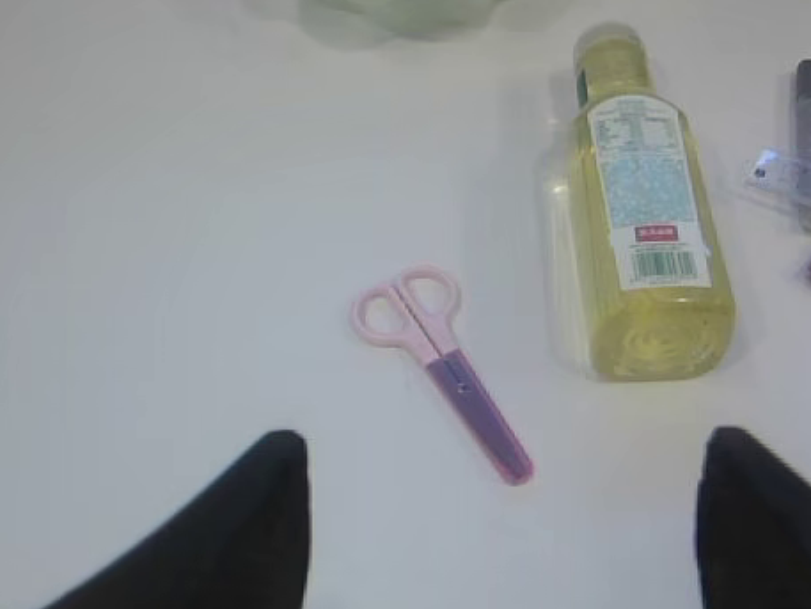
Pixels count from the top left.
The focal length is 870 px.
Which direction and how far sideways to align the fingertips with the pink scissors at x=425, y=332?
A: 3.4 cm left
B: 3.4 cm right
A
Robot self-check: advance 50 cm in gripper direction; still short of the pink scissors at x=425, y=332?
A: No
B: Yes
A
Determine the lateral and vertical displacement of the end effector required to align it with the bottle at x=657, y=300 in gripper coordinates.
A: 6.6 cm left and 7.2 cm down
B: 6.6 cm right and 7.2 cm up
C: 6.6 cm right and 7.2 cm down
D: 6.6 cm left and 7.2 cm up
C
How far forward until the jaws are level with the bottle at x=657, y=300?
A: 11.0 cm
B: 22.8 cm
B
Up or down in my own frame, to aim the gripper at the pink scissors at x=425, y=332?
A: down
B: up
A
